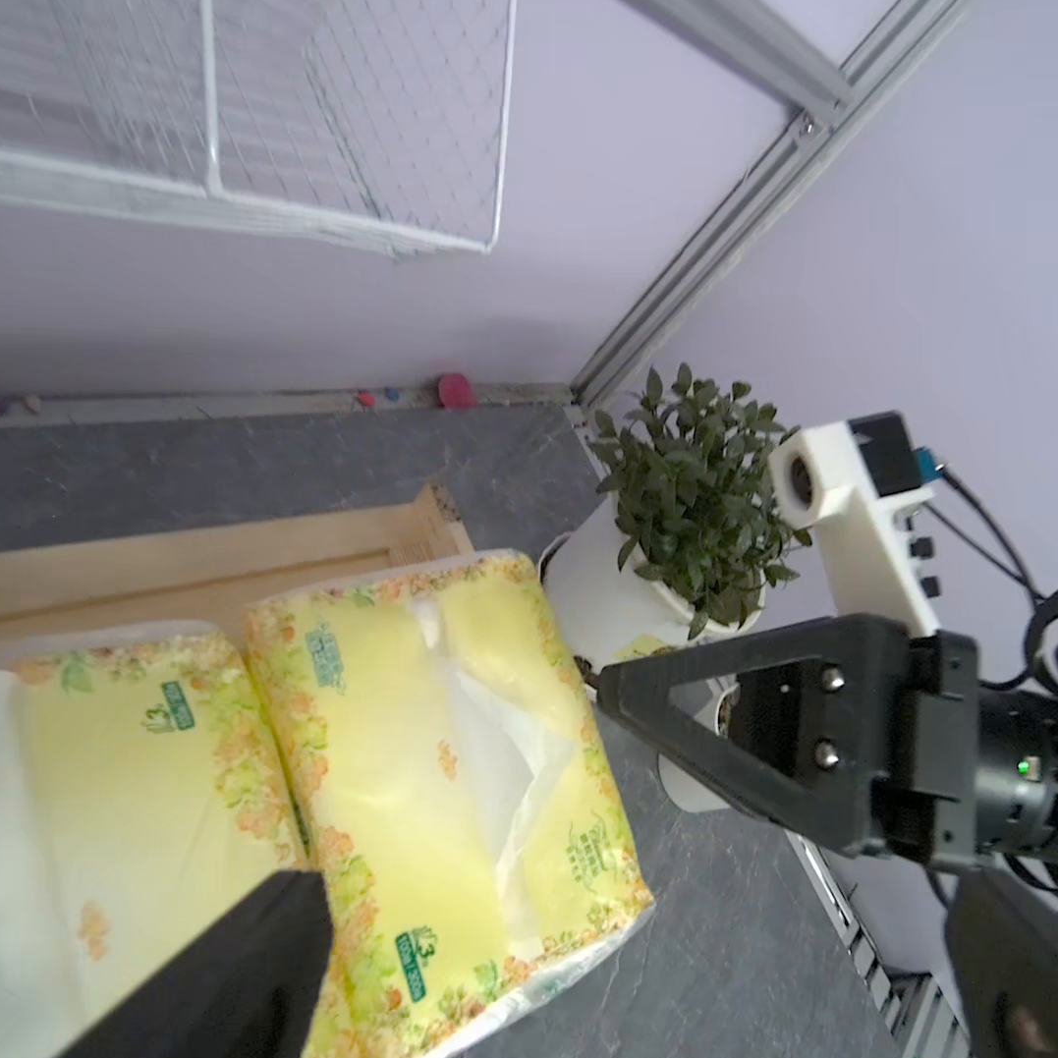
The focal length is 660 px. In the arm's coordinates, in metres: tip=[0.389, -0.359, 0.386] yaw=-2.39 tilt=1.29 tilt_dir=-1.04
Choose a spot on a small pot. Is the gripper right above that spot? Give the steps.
Small pot: at (621, 614)
Where the gripper would land: (343, 1017)
Error right in the picture ~ 0.194 m
Error up in the picture ~ 0.282 m
Picture right, in the arm's axes = (cos(yaw), sin(yaw)) = (cos(-2.39), sin(-2.39)) = (-0.731, -0.683)
Picture up, in the arm's axes = (-sin(yaw), cos(yaw)) = (0.683, -0.731)
Move = error right * picture right + error up * picture up = 0.194 * (-0.731, -0.683) + 0.282 * (0.683, -0.731) = (0.051, -0.339) m
Target = tip + move = (0.389, -0.359) + (0.051, -0.339) = (0.440, -0.698) m
Distance to move = sqrt(0.051**2 + (-0.339)**2) = 0.343 m
Lined up (within 0.02 m)? 0.343 >= 0.02, so no
